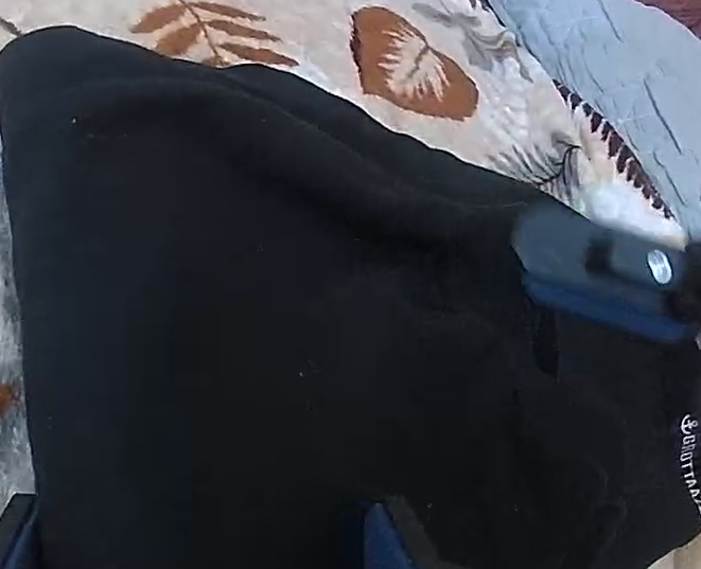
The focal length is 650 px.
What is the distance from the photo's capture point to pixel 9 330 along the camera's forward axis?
12.5cm

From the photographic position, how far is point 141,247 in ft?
0.40

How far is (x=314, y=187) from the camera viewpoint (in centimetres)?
16.6

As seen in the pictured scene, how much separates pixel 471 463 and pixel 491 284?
0.06m

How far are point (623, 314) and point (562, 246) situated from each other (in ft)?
0.07

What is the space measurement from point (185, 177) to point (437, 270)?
79 millimetres

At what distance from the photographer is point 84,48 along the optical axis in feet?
0.47

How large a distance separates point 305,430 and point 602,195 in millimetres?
392

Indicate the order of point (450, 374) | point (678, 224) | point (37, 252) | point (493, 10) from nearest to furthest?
point (37, 252) → point (450, 374) → point (678, 224) → point (493, 10)

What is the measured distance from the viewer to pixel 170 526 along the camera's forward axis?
0.10 meters

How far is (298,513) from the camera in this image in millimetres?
121

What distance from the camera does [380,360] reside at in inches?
6.03

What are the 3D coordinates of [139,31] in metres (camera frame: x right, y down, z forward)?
(-0.078, -0.100, 0.231)

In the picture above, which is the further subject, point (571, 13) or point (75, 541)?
point (571, 13)

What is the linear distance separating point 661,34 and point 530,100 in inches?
10.90

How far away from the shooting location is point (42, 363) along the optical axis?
0.365ft

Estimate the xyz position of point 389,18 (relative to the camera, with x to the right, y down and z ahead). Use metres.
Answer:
(0.034, -0.189, 0.439)

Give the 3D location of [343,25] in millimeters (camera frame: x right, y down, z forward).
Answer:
(1, -154, 368)

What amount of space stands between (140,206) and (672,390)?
273 millimetres

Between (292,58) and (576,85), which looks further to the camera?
(576,85)

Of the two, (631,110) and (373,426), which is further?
(631,110)

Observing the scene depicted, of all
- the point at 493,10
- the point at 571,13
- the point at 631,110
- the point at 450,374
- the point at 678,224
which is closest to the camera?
the point at 450,374

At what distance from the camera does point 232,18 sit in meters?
0.29
